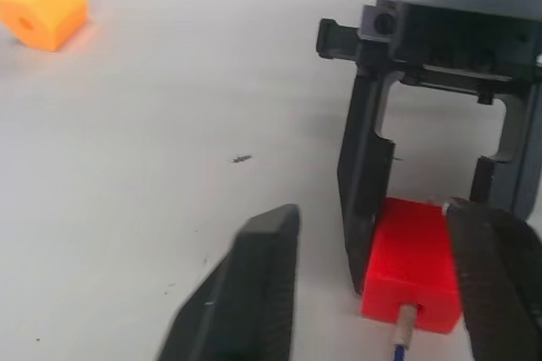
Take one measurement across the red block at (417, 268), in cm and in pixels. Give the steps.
Real span ≈ 3.1 cm
Opposite edges: (411, 305), (429, 204)
Span in the image = √((429 − 411)² + (305 − 204)²) = 103 px
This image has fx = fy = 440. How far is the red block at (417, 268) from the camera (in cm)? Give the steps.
Distance = focal length × real span / span in the image = 440 × 3.1 / 103 = 13.2 cm
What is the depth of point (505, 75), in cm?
11.5
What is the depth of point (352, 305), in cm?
14.4
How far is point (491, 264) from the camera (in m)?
0.073
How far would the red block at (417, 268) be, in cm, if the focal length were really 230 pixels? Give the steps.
Distance = focal length × real span / span in the image = 230 × 3.1 / 103 = 6.9 cm
